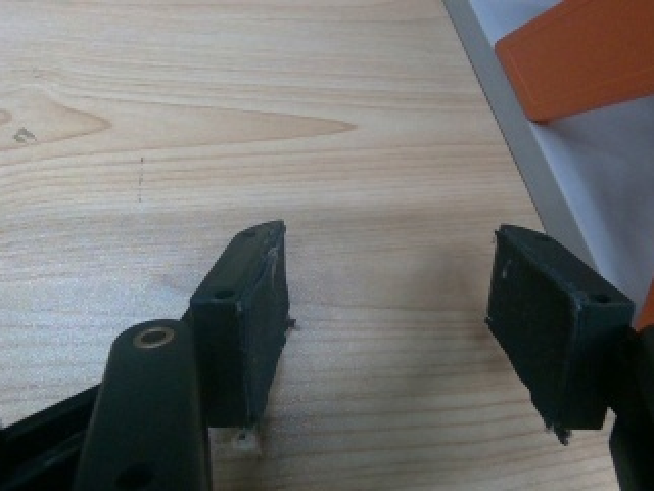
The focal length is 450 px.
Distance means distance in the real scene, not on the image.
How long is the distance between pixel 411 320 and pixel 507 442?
1.38 inches

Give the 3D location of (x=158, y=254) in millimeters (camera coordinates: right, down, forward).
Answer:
(-42, 2, 112)

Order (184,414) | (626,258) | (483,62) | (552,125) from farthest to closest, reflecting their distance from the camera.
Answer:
(483,62) → (552,125) → (626,258) → (184,414)

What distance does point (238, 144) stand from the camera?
0.437 ft

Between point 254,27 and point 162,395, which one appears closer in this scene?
point 162,395

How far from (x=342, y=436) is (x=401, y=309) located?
0.034 m

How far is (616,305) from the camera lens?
64 millimetres

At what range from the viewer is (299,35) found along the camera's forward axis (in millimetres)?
163

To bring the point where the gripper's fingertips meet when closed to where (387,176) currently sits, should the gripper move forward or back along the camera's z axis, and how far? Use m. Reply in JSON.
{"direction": "forward", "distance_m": 0.021}

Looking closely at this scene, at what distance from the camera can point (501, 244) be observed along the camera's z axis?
90 millimetres

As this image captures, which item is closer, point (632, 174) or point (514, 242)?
point (514, 242)

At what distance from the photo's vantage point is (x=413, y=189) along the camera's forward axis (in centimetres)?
13.3

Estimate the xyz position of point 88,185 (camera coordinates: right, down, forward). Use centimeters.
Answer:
(-6.2, -1.6, 11.9)

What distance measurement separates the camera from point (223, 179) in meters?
0.126

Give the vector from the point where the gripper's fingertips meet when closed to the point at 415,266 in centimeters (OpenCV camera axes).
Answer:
(0.9, -0.2, 0.6)

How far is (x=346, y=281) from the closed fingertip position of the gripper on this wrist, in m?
0.011

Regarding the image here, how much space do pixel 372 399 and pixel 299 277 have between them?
35 millimetres

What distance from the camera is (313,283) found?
0.371ft

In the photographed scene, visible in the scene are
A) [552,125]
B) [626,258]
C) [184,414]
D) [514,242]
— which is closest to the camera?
[184,414]

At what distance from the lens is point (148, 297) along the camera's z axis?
10.6cm

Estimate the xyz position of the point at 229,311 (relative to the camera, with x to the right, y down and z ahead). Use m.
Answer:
(-0.015, 0.010, 0.068)

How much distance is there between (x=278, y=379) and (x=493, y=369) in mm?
52

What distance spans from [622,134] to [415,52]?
0.078 m

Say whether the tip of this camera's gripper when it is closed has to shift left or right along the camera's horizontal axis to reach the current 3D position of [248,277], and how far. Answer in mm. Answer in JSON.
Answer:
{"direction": "left", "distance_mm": 28}

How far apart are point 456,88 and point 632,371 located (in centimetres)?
12.4

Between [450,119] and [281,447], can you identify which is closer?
[281,447]

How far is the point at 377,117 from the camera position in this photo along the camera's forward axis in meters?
0.147
